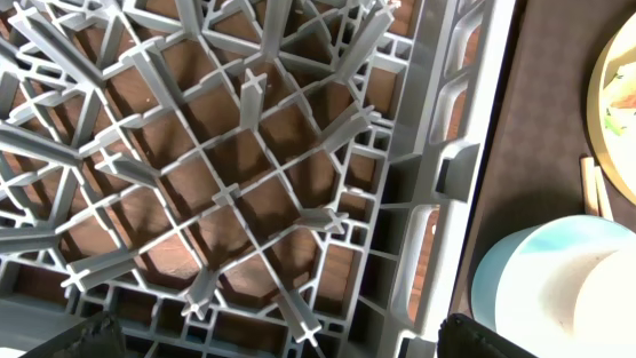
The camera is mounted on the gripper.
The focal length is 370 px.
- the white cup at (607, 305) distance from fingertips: 19.0 cm
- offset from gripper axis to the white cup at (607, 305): right by 16.7 cm / down by 5.6 cm
